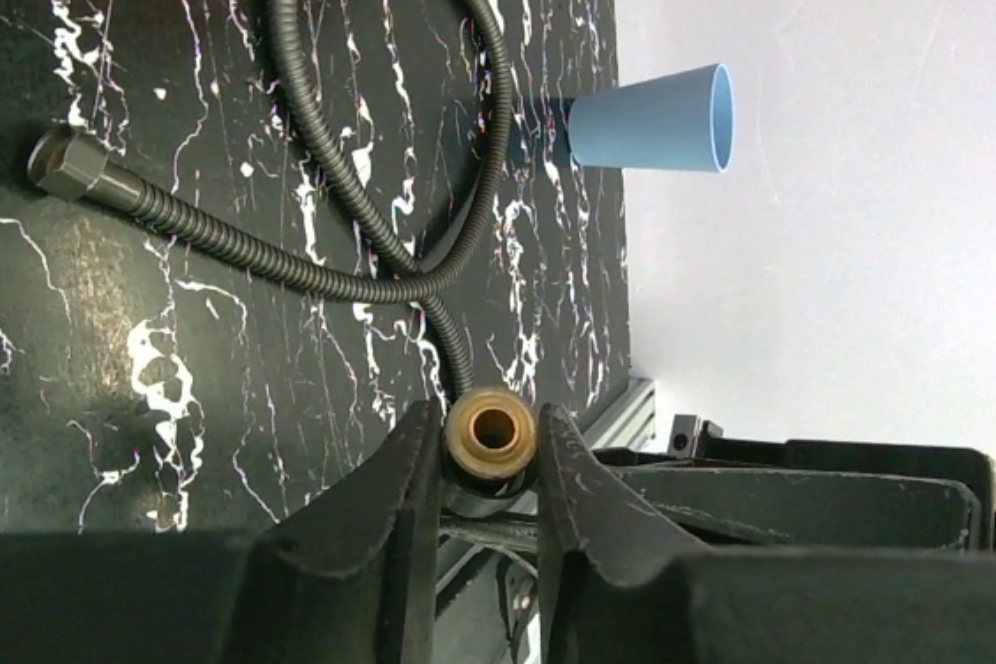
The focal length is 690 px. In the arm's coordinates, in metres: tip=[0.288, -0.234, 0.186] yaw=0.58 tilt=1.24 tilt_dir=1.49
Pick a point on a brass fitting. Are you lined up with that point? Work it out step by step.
Brass fitting: at (493, 433)
Going straight down, the gripper lands at: (39, 370)
Error right in the image ≈ -0.009 m (as if seen from straight overhead; perspective puts the point's pixel right of the landing spot)
Error up in the image ≈ -0.003 m
Image right, in the arm's axes = (cos(yaw), sin(yaw)) = (cos(0.58), sin(0.58)) = (0.836, 0.548)
Image up, in the arm's axes = (-sin(yaw), cos(yaw)) = (-0.548, 0.836)
Move = error right × image right + error up × image up = -0.009 × (0.836, 0.548) + (-0.003) × (-0.548, 0.836) = (-0.006, -0.007) m
Goal = tip + move = (0.288, -0.234) + (-0.006, -0.007) = (0.282, -0.241) m
Length of the move = √((-0.006)² + (-0.007)²) = 0.009 m
Lined up (within 0.02 m)? 0.009 < 0.02, so yes
